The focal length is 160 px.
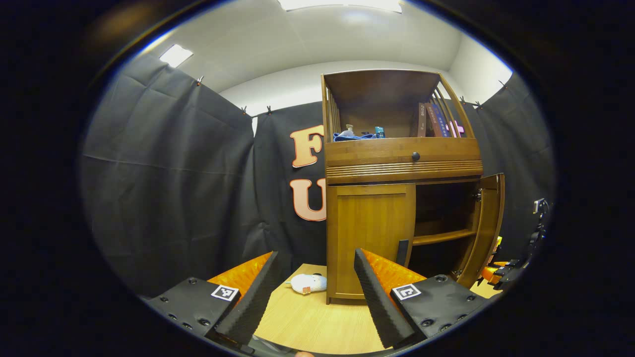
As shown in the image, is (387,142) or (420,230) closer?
(387,142)

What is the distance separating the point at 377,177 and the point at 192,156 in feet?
2.735

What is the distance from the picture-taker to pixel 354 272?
46.0 cm

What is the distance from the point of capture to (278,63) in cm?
187.7

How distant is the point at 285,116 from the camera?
3.905ft

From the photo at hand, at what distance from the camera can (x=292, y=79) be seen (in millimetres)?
1790

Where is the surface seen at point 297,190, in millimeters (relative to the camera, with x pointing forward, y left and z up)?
(1078, 129, -80)

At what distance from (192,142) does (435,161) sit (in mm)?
1044

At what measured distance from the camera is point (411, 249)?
15.88 inches

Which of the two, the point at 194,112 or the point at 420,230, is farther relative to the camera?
the point at 194,112

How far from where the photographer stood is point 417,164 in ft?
1.344

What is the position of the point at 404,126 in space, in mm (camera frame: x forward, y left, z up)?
(762, -506, 350)

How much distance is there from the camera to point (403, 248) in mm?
395

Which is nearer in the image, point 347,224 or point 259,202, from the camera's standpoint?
point 347,224

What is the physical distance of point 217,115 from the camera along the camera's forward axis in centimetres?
79.1

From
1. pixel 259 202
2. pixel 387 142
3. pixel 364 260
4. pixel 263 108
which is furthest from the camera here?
pixel 263 108

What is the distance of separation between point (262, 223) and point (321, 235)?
1.410 feet

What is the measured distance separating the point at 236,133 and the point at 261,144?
0.785 ft

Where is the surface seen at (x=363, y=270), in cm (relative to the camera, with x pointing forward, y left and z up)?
(11.1, -4.0, -8.7)

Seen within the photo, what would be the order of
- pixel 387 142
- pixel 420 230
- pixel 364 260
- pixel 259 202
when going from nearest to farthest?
1. pixel 364 260
2. pixel 387 142
3. pixel 420 230
4. pixel 259 202

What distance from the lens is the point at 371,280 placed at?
8.9cm

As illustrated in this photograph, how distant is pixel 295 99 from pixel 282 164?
0.695 meters

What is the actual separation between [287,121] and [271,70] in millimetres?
1916
